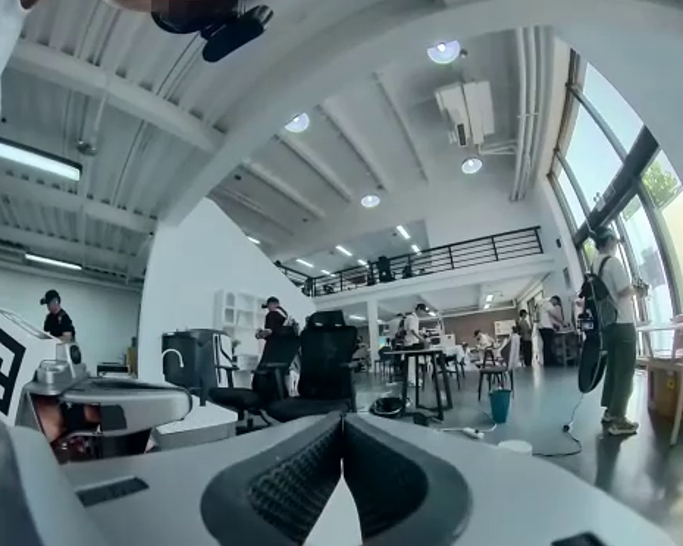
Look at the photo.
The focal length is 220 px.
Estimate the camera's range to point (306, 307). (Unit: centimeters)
570.7

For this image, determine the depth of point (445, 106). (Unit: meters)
3.975

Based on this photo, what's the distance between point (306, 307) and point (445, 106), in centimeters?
573.0

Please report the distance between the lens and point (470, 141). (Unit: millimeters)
4659

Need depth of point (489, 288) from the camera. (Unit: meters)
6.415

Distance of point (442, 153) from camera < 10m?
yes

